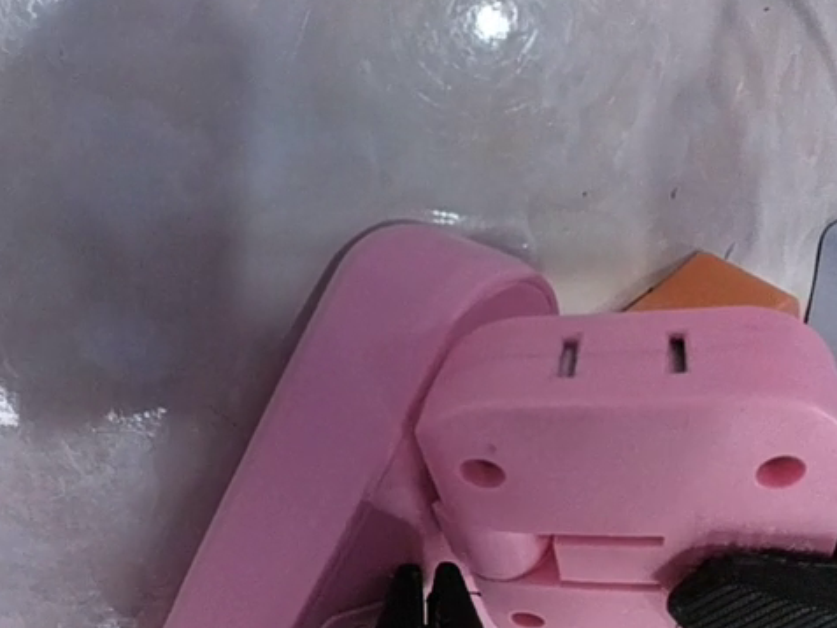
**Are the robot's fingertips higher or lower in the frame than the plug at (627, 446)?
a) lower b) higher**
a)

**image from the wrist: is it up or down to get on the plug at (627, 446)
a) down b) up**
b)

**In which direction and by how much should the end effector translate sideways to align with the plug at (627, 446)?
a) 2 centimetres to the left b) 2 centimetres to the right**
b)

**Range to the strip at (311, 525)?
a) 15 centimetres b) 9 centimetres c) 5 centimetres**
b)

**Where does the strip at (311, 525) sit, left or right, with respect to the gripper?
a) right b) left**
b)

